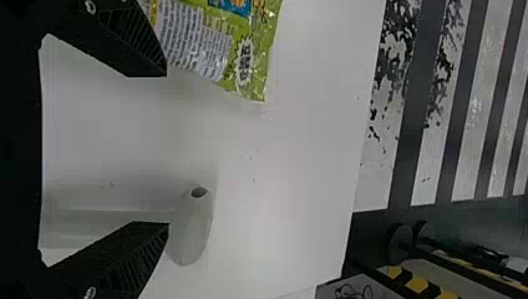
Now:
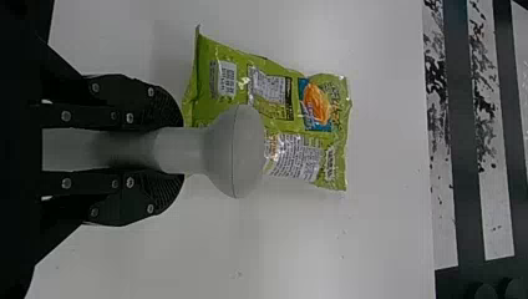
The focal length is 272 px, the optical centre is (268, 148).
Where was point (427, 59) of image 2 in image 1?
[403, 2]
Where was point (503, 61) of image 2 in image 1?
[473, 21]
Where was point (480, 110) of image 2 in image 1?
[439, 67]
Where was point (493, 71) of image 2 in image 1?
[462, 30]
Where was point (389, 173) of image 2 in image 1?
[323, 96]
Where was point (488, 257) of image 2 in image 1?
[413, 203]
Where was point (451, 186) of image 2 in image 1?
[397, 137]
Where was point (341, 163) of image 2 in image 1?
[263, 68]
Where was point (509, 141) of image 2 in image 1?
[457, 102]
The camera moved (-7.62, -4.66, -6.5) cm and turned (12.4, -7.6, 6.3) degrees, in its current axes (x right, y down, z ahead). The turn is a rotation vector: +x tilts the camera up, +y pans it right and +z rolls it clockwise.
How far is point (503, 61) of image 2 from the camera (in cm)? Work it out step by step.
Same point in image 1: (473, 21)
Lens distortion: small
Corrected for the turn = (473, 21) rotated by (-12.4, 7.6, -6.3) degrees = (501, 54)
Disparity in y = 54 - 61 = -7 px, too small to triangulate
Estimated depth ≈ 230.1 cm
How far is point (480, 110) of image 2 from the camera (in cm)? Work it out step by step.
Same point in image 1: (439, 67)
Lens distortion: small
Corrected for the turn = (439, 67) rotated by (-12.4, 7.6, -6.3) degrees = (476, 103)
Disparity in y = 103 - 110 = -7 px, too small to triangulate
Estimated depth ≈ 205.1 cm
